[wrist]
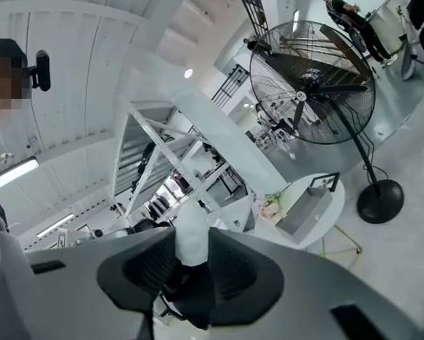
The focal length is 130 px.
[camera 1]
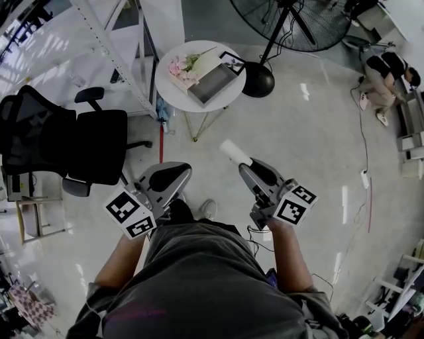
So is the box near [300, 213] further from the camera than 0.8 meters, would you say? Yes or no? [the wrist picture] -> no
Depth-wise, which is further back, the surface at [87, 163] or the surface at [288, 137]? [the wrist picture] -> the surface at [288, 137]
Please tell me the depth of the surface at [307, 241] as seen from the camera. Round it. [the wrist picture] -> 0.4 meters
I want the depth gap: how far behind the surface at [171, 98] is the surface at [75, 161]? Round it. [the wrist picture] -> 0.6 meters
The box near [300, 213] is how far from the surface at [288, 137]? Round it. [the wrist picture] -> 3.3 meters
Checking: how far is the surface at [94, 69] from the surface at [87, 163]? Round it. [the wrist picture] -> 2.0 meters
